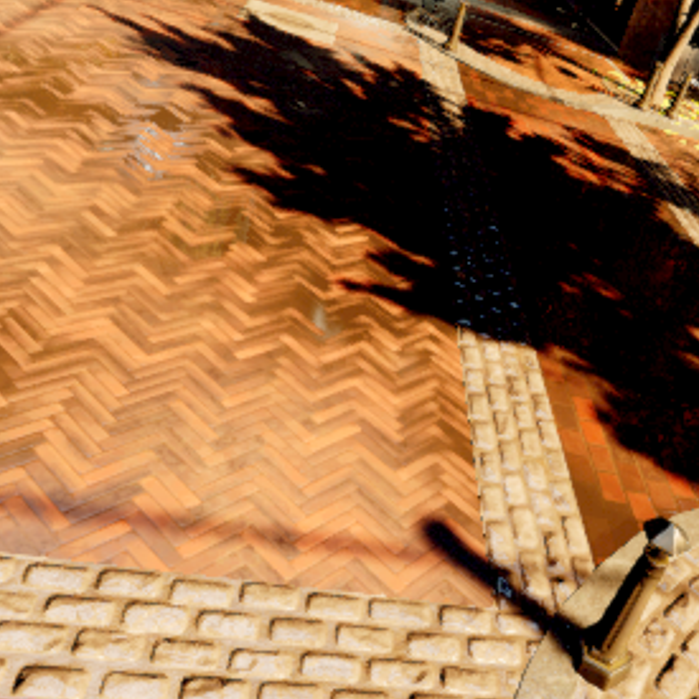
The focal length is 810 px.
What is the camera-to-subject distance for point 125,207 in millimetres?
6423

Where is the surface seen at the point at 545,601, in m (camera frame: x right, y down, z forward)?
(1.00, 1.25, 4.05)

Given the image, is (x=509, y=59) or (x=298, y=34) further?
(x=509, y=59)

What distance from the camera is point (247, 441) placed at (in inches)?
181

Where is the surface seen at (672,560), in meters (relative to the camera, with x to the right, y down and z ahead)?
(1.82, 1.18, 4.39)

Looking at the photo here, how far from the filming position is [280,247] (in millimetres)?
6447

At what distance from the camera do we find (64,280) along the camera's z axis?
548 cm

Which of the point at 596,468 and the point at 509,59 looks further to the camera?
the point at 509,59

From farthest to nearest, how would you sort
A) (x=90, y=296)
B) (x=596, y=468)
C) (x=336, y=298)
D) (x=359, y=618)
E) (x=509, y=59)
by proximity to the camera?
(x=509, y=59)
(x=336, y=298)
(x=90, y=296)
(x=596, y=468)
(x=359, y=618)

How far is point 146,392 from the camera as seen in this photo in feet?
15.6

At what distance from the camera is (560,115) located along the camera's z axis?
11.9 meters

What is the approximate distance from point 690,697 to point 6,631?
9.49 ft

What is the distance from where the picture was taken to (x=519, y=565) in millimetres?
4210

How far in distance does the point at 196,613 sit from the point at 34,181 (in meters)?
3.94

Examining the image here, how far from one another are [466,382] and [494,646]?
2038mm

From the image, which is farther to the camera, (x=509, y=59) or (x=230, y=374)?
(x=509, y=59)

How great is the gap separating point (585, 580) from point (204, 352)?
2582mm

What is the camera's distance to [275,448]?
4.60 m

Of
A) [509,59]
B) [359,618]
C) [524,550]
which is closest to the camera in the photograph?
[359,618]

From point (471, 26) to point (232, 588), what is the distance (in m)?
13.9

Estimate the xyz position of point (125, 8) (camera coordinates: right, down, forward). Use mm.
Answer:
(-2658, -4268, 10586)

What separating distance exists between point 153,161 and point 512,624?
4961 mm

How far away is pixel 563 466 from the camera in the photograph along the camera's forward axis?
494cm
